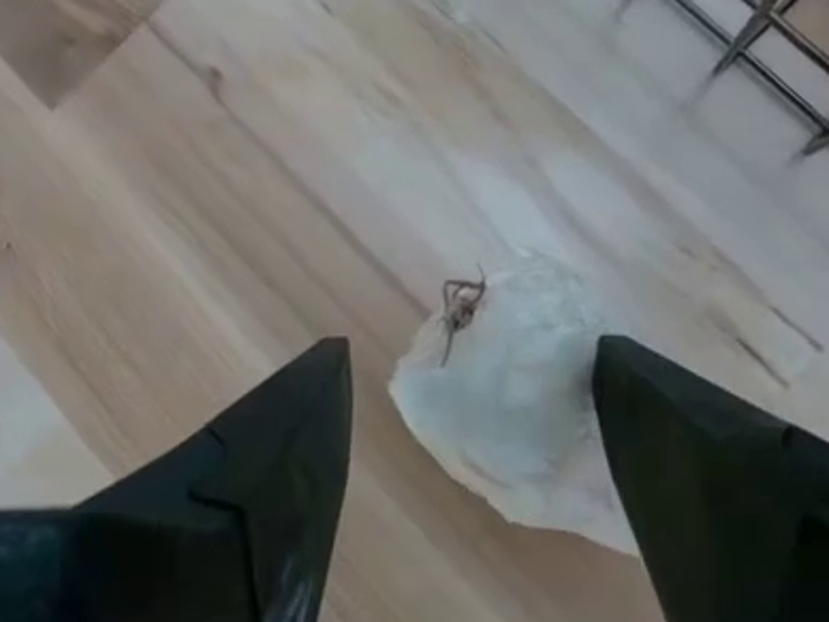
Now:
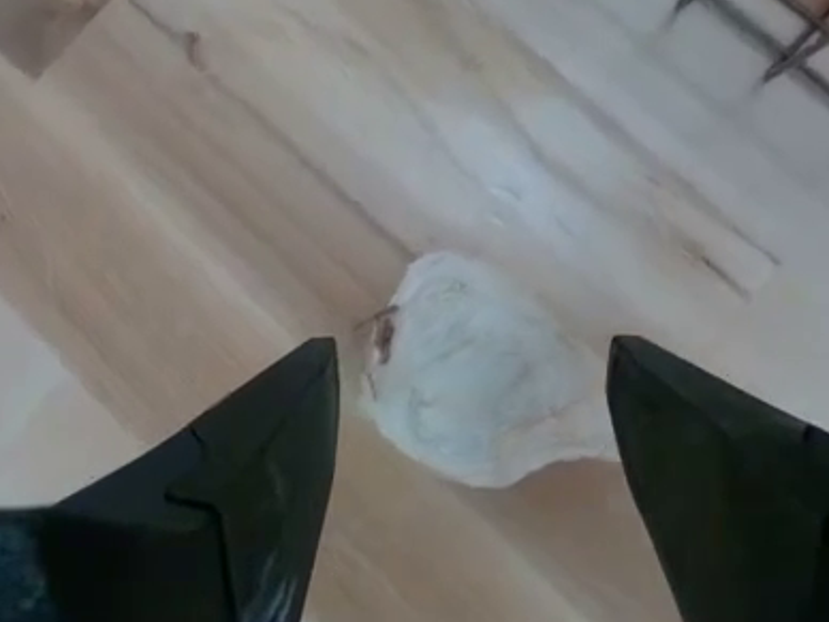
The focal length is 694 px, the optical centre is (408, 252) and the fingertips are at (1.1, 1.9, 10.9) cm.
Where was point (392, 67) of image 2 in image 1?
[420, 118]
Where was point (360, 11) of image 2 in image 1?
[389, 58]
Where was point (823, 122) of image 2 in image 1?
out of view
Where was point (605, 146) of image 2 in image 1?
[637, 213]
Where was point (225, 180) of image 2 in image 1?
[238, 223]
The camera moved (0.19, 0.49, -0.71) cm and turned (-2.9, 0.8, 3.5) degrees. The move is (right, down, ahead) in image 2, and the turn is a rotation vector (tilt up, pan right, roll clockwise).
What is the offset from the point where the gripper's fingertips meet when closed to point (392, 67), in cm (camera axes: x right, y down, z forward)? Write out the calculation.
Match in image 1: (420, 118)
Lens distortion: small, but there's too little parallax to triangulate reliably
Estimated depth ≈ 16.6 cm
Right of the camera = (x - centre x) × depth / focal length = (392 - 408) × 16.6 / 694 = -0.4 cm
Down from the camera = (y - centre y) × depth / focal length = (67 - 252) × 16.6 / 694 = -4.4 cm
Offset = (right, down, depth) - fingertips = (-0.4, -4.4, 16.6) - (1.1, 1.9, 10.9) = (-1.5, -6.3, 5.7) cm
Between the fingers? no
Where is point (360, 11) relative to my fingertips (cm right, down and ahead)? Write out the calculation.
Match in image 1: (389, 58)
Lens distortion: small
Without the rotation = (389, 58) rotated by (2.9, -0.8, -3.5) degrees = (366, 21)
Disparity in y = 21 - 11 = 10 px
Pixels from centre = 21 - 252 = -231 px
Depth = (focal length × move down - pixels from centre × move ahead) / disparity = (694 × 0.49 - (-231) × (-0.71)) / 10 = (340.06 - 164.01) / 10 = 176.05 / 10 = 17.6 cm
Right of the camera = (x - centre x) × depth / focal length = (360 - 408) × 17.6 / 694 = -1.2 cm
Down from the camera = (y - centre y) × depth / focal length = (11 - 252) × 17.6 / 694 = -6.1 cm
Offset = (right, down, depth) - fingertips = (-1.2, -6.1, 17.6) - (1.1, 1.9, 10.9) = (-2.3, -8.0, 6.7) cm
Between the fingers? no
